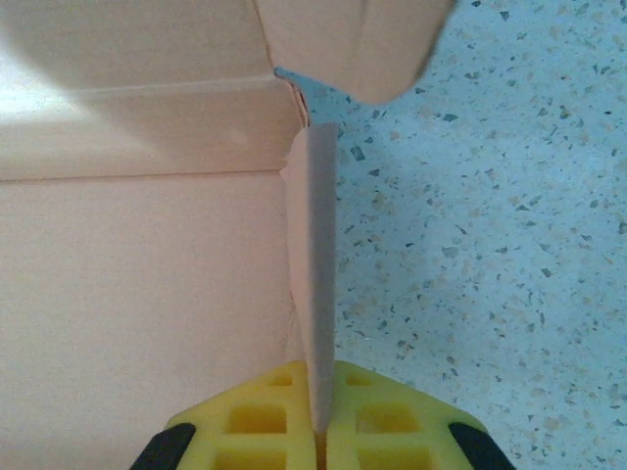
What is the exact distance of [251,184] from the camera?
113mm

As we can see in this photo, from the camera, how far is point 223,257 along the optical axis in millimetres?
115

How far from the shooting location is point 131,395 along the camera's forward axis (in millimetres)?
121

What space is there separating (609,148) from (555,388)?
70 millimetres

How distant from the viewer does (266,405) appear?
0.071 meters

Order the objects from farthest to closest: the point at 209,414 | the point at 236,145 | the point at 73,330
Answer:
1. the point at 73,330
2. the point at 236,145
3. the point at 209,414

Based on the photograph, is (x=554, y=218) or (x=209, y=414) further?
(x=554, y=218)

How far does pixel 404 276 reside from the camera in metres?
0.117

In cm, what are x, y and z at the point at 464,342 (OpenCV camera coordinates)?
(4.5, 3.1, 11.5)

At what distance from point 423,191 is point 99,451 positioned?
0.133 metres

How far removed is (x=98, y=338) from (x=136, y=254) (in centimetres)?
3.0

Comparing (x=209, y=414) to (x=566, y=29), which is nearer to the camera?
(x=209, y=414)

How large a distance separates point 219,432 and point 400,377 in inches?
2.85

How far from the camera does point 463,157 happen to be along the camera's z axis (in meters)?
0.111

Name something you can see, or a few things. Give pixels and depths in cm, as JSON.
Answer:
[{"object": "box", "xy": [148, 295], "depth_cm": 11.9}]

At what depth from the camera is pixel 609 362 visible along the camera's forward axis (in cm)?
10.9

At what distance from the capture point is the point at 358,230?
118 mm

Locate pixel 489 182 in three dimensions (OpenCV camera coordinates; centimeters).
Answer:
(5.1, -1.6, 11.1)
